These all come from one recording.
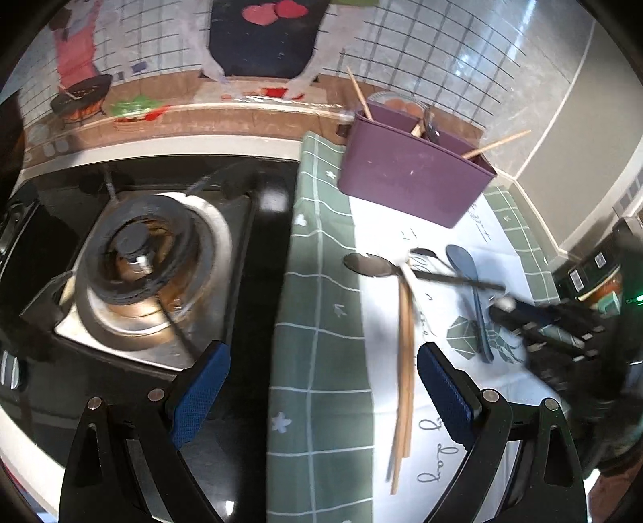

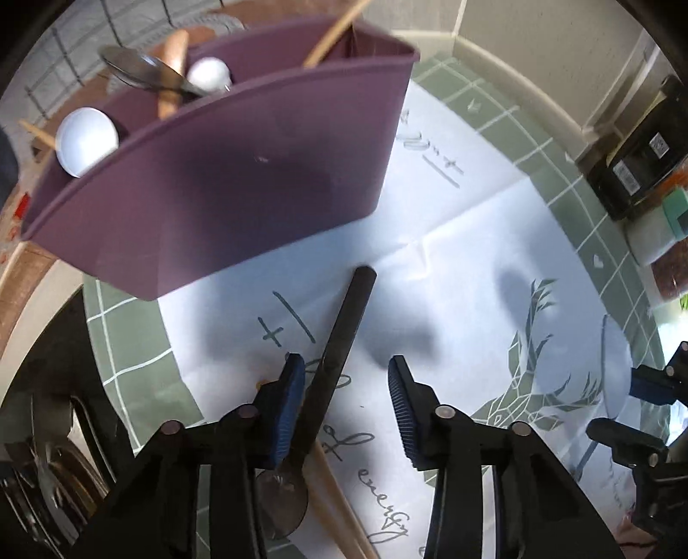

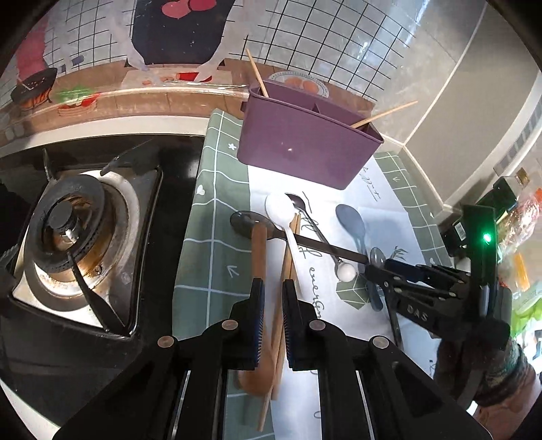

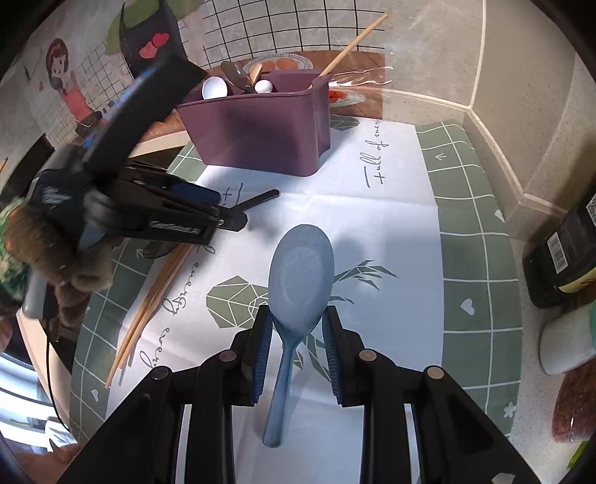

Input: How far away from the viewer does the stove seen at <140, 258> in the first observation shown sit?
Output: 16.4 cm.
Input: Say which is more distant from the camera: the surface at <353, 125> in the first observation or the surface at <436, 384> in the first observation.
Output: The surface at <353, 125> in the first observation.
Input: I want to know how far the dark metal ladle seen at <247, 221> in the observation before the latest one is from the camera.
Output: 22.7 cm.
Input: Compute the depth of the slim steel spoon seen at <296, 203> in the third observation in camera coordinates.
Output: 26.8 cm.
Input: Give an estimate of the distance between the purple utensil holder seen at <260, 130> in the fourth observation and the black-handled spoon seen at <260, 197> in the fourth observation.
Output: 7.4 cm.
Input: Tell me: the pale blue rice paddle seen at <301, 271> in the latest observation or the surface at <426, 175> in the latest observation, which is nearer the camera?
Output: The pale blue rice paddle seen at <301, 271> in the latest observation.
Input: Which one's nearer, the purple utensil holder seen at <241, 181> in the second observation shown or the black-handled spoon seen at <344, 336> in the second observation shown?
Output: The purple utensil holder.
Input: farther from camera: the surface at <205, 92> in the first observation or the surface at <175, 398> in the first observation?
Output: The surface at <205, 92> in the first observation.
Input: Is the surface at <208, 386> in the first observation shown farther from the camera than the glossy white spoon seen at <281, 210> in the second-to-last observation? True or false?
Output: False.
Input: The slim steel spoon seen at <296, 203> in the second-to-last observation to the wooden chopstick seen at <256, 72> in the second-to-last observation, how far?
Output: 19.5 cm.
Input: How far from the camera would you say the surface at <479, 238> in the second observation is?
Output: 16.0 cm.
